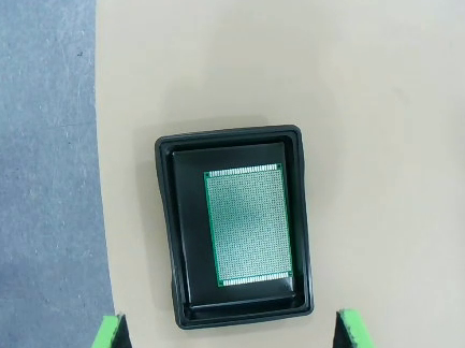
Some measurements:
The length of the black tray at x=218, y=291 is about 18.9 cm.
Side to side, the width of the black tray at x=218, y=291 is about 13.4 cm.
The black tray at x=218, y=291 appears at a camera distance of 39.7 cm.
